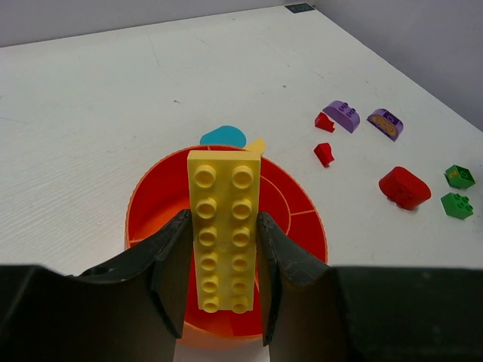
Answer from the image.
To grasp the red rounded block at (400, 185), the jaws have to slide right.
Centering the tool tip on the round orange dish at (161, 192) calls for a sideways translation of 5.9 cm left.
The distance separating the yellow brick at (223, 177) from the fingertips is 2.5 cm.
